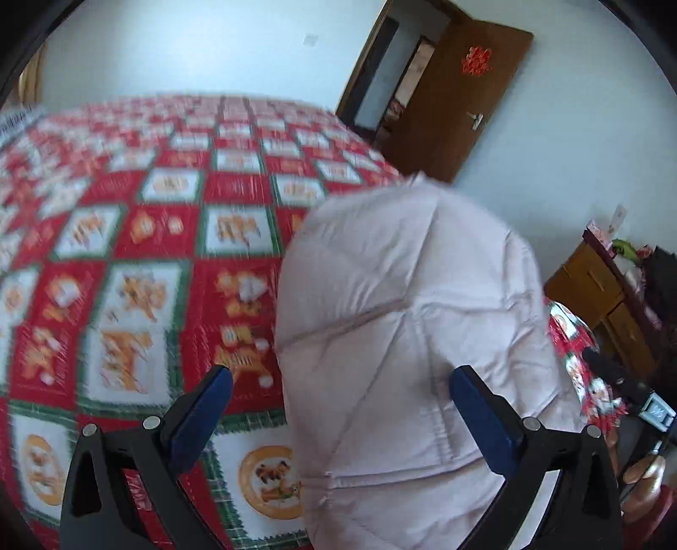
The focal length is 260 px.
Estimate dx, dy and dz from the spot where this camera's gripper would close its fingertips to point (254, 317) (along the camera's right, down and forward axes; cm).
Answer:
(-7.0, -1.4, 7.4)

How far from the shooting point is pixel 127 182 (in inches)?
10.79

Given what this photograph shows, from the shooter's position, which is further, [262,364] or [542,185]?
[542,185]

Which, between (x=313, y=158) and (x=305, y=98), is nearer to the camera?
(x=313, y=158)

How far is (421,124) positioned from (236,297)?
8.725 feet

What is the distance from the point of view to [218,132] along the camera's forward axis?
1.599ft

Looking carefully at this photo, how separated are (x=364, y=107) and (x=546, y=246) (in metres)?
3.26

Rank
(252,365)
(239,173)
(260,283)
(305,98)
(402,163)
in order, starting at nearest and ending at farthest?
1. (252,365)
2. (260,283)
3. (239,173)
4. (305,98)
5. (402,163)

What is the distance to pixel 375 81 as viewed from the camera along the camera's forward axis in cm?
291.1

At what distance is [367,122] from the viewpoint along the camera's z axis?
137.28 inches

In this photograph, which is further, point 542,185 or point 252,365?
point 542,185

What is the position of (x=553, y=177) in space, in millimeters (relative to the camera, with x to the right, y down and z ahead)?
(1476, -797, 1250)

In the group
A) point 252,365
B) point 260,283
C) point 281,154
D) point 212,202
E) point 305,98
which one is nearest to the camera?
point 252,365

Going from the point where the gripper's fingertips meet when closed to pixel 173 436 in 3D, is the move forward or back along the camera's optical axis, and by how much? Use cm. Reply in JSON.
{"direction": "back", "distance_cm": 7.2}

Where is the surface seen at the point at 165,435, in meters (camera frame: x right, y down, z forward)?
(-0.053, 0.044, 0.057)

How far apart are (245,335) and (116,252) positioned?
16.7cm

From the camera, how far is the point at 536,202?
1.42 meters

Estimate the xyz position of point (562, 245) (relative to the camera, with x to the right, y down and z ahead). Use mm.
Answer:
(1494, -316, 1285)

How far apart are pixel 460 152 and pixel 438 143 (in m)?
0.28

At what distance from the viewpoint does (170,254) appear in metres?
0.21

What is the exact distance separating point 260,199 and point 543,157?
6.573 ft

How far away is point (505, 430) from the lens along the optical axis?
0.06 m

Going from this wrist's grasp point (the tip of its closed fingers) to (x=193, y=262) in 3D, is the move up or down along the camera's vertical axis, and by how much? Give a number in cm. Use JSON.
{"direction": "up", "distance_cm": 6.3}

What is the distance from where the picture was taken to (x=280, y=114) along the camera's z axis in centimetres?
73.8

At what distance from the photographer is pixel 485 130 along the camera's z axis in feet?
5.44

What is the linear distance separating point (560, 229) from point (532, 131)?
2.551ft

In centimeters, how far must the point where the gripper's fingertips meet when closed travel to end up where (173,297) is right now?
15.2
